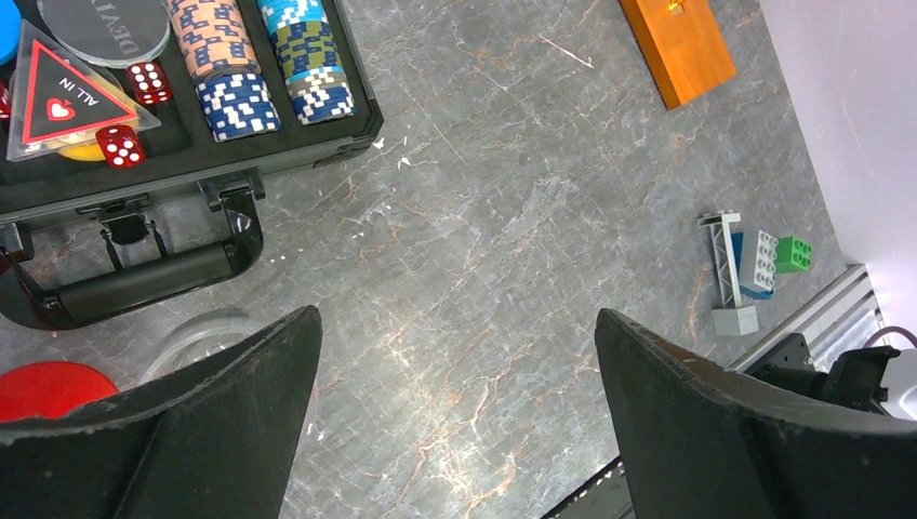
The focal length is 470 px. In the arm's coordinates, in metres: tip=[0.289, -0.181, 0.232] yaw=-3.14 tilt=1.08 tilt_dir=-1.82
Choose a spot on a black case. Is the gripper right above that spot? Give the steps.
Black case: pixel (58, 189)
Where the gripper would land: (337, 326)
Gap right in the image ≈ -0.156 m
Gap up in the image ≈ 0.070 m
Image right, in the arm's axes = (cos(yaw), sin(yaw)) = (cos(-3.14), sin(-3.14)) = (-1.000, -0.002)
Image up, in the arm's axes = (-sin(yaw), cos(yaw)) = (0.002, -1.000)
Move = gap right × image right + gap up × image up = -0.156 × (-1.000, -0.002) + 0.070 × (0.002, -1.000) = (0.156, -0.070) m
Goal = tip + move = (0.289, -0.181) + (0.156, -0.070) = (0.445, -0.251) m
Distance to move = √(0.156² + (-0.070)²) = 0.171 m
Lined up (within 0.02 m)? 0.171 ≥ 0.02, so no
